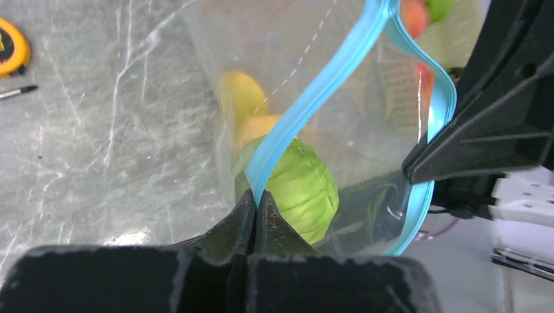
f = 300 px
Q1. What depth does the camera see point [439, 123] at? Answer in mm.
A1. Close to 177 millimeters.

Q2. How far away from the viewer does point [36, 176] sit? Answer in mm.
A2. Close to 311 millimeters.

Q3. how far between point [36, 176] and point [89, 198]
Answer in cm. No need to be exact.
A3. Just about 6 centimeters.

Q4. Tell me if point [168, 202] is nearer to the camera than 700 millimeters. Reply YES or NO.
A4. YES

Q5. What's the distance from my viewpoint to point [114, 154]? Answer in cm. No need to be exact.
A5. I'd say 35 centimeters.

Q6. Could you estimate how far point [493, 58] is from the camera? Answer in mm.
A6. Roughly 165 millimeters.

